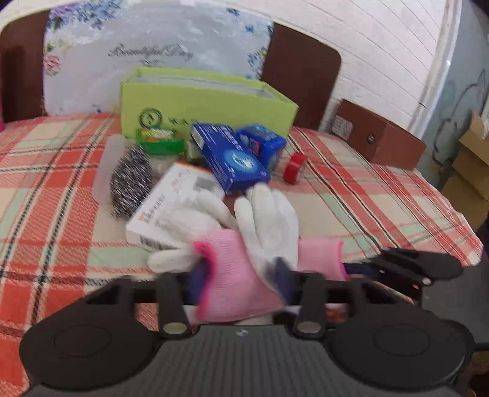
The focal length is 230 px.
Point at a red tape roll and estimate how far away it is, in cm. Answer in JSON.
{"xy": [294, 170], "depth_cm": 29.4}
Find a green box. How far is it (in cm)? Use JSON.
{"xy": [167, 98], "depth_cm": 27.8}
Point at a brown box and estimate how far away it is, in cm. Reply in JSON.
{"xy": [379, 140], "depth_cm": 44.7}
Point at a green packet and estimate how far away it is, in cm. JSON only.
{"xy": [158, 141], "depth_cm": 25.6}
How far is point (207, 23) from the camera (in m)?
0.331
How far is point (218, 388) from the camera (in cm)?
3.8
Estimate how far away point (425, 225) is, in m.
0.345
